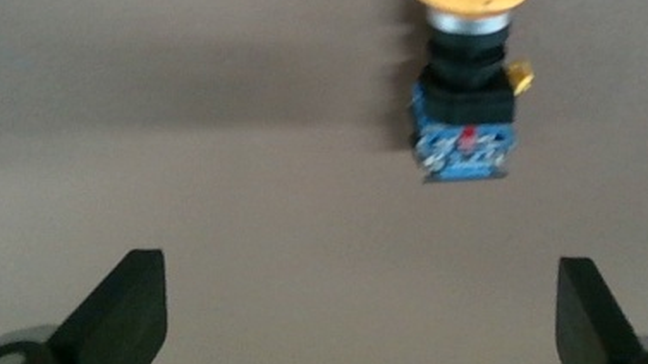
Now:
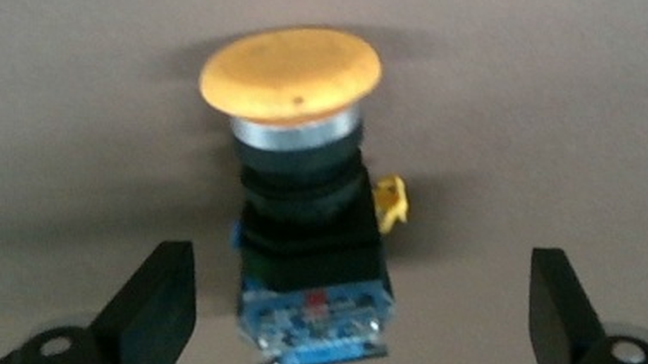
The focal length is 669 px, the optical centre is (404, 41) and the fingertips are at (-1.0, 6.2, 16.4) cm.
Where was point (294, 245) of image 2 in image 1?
[458, 96]
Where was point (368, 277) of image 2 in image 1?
[505, 122]
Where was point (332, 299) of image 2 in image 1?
[479, 134]
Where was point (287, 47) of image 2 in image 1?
out of view
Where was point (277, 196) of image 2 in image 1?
[451, 64]
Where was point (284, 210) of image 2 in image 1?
[454, 73]
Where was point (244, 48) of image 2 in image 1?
out of view
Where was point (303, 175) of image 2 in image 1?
[472, 52]
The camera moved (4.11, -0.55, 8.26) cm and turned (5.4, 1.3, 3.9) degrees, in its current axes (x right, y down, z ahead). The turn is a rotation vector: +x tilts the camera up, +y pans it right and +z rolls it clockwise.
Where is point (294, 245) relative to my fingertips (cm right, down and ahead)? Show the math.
In image 1: (458, 96)
Lens distortion: small
Corrected for the turn = (458, 96) rotated by (-5.4, -1.3, -3.9) degrees = (449, 157)
Disparity in x = 449 − 294 = 155 px
Pixels from centre = 449 − 404 = 45 px
Depth = (focal length × move right − pixels from centre × move ahead) / disparity = (669 × 4.11 − 45 × 8.26) / 155 = (2749.59 − 371.7) / 155 = 2377.89 / 155 = 15.3 cm
Right of the camera = (x − centre x) × depth / focal length = (294 − 404) × 15.3 / 669 = -2.5 cm
Down from the camera = (y − centre y) × depth / focal length = (245 − 41) × 15.3 / 669 = 4.7 cm
Offset = (right, down, depth) − fingertips = (-2.5, 4.7, 15.3) − (-1.0, 6.2, 16.4) = (-1.5, -1.5, -1.1) cm
Between the fingers? maybe
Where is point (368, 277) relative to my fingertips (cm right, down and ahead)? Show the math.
In image 1: (505, 122)
Lens distortion: small
Corrected for the turn = (505, 122) rotated by (-5.4, -1.3, -3.9) degrees = (498, 180)
Disparity in x = 498 − 368 = 130 px
Pixels from centre = 498 − 404 = 94 px
Depth = (focal length × move right − pixels from centre × move ahead) / disparity = (669 × 4.11 − 94 × 8.26) / 130 = (2749.59 − 776.44) / 130 = 1973.15 / 130 = 15.2 cm
Right of the camera = (x − centre x) × depth / focal length = (368 − 404) × 15.2 / 669 = -0.8 cm
Down from the camera = (y − centre y) × depth / focal length = (277 − 41) × 15.2 / 669 = 5.4 cm
Offset = (right, down, depth) − fingertips = (-0.8, 5.4, 15.2) − (-1.0, 6.2, 16.4) = (0.2, -0.8, -1.2) cm
Between the fingers? yes
